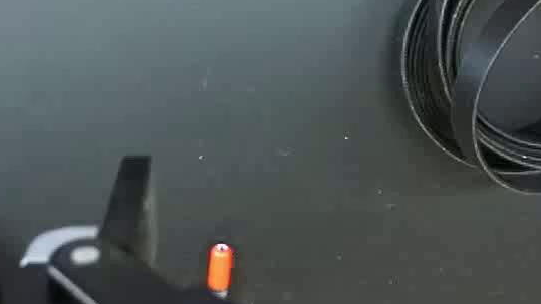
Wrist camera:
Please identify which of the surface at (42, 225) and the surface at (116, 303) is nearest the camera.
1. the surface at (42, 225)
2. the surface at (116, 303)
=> 2.
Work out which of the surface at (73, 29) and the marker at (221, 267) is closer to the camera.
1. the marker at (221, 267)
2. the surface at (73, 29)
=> 2.
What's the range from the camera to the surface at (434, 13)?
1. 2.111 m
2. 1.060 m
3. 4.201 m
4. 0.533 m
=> 4.
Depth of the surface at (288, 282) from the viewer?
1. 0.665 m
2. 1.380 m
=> 1.
